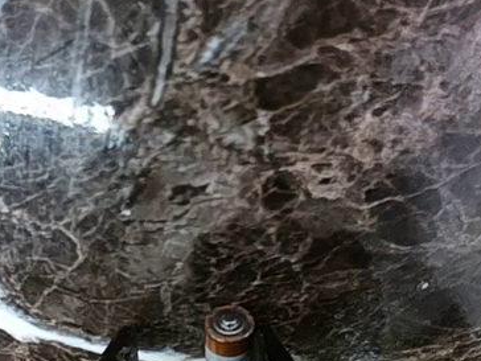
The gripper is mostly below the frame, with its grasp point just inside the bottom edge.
Your fingertips get to the battery if you move the hand 8 millimeters right, 8 millimeters up and 0 millimeters back.
